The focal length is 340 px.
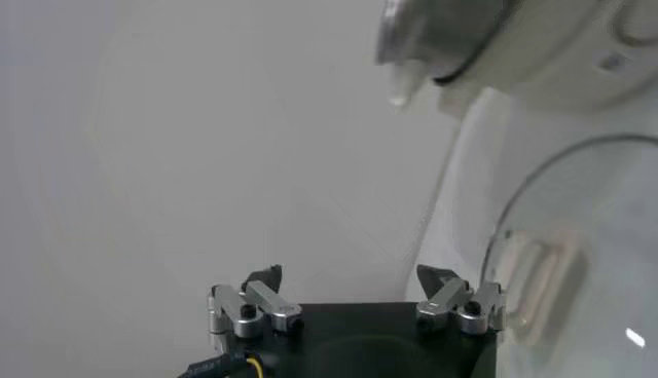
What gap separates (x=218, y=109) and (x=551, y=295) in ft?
1.981

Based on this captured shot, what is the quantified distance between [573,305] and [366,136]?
451mm

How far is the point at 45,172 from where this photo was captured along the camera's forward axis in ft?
2.232

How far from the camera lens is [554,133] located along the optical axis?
15.19 inches

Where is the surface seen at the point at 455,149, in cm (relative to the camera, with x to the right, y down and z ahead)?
(24.0, -8.3, 65.4)

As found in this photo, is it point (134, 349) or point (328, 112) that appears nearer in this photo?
point (328, 112)

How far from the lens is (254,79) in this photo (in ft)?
2.103

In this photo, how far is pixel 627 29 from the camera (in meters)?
0.243

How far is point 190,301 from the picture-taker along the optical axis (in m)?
0.759

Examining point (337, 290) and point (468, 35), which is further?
point (337, 290)

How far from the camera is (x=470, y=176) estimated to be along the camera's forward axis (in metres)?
0.567

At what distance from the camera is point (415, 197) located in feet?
2.287

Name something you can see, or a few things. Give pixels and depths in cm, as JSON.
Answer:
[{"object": "cover", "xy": [586, 247], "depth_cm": 30.3}]

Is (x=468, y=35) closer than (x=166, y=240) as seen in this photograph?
Yes

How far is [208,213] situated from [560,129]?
62.4 centimetres

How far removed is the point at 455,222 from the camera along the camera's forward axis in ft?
1.881

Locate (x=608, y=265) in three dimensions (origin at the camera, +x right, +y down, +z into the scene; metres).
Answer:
(0.230, 0.061, 0.279)

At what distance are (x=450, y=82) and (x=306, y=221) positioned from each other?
0.443 m
